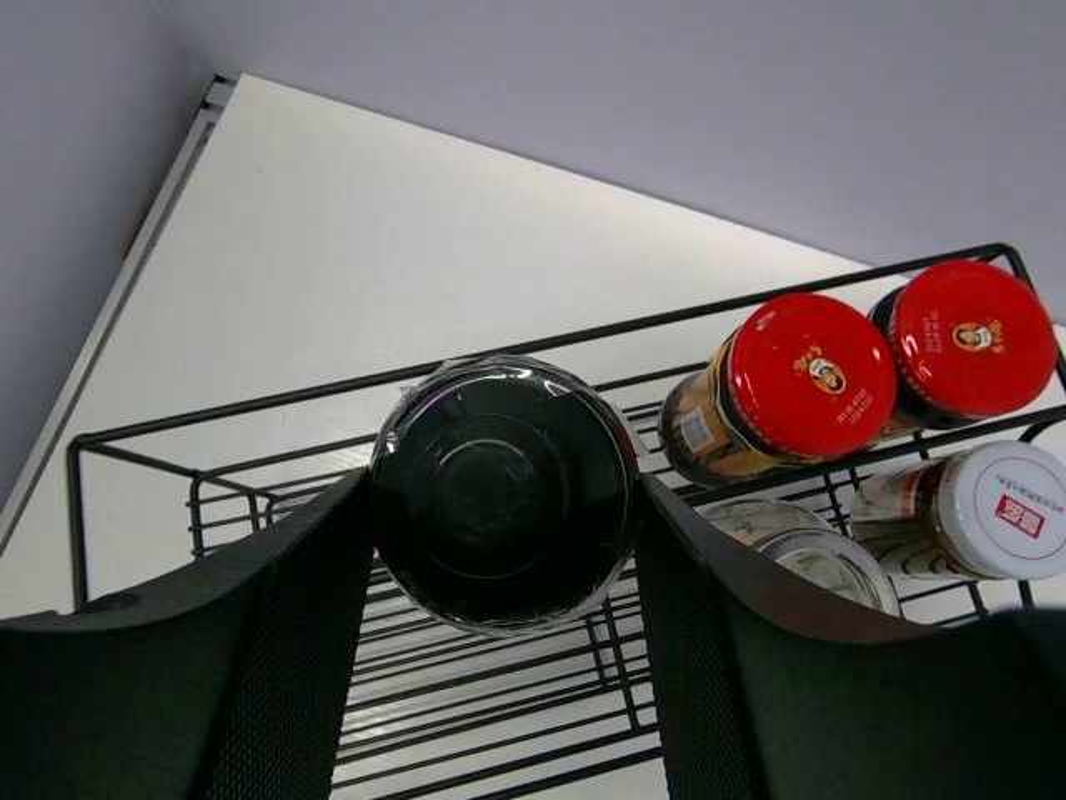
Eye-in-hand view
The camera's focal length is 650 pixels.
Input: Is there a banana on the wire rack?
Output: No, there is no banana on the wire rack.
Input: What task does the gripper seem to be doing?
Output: It seems to be picking up a round, black-topped container from a wire rack or placing it there.
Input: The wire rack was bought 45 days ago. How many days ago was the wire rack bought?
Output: The wire rack was bought 45 days ago.
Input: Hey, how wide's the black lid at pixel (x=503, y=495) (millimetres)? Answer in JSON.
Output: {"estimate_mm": 54}
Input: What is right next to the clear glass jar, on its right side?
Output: A jar with a white lid
